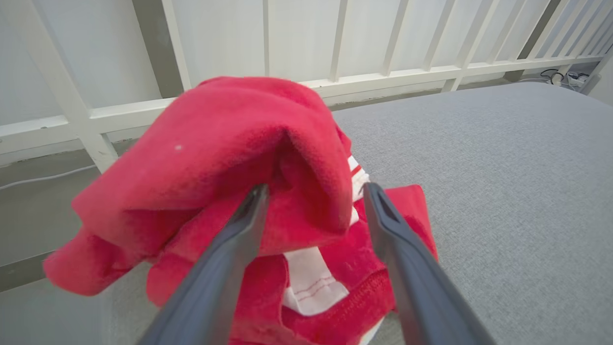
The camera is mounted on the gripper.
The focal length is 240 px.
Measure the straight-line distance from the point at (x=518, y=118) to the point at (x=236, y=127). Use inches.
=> 18.5 inches
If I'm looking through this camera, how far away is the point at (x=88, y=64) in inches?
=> 23.0 inches
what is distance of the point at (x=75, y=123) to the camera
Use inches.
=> 17.4 inches
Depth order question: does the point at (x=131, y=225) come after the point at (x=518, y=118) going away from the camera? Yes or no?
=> no
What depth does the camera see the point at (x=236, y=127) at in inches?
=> 3.5 inches
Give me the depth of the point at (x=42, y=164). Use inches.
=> 23.4 inches
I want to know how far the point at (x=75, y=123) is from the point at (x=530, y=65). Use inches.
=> 68.0 inches
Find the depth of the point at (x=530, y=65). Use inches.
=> 43.7 inches
